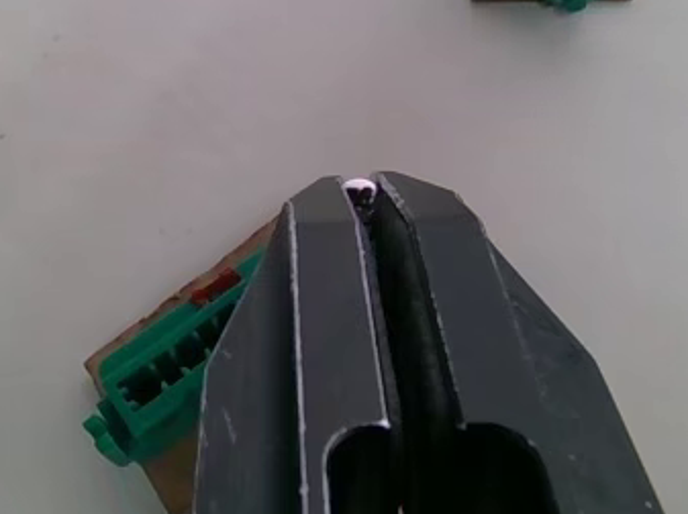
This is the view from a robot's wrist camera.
Give the pixel coordinates of a green screw holder. Answer: x=154, y=380
At what distance from the camera does pixel x=495, y=68 appear, in centimeters? Roughly is fine. Answer: Looking through the camera, pixel x=495, y=68 is about 13 cm away.
Quick one: depth of pixel x=211, y=362, in centimeters? Roughly is fine. Answer: From where the picture was taken, pixel x=211, y=362 is about 7 cm away.
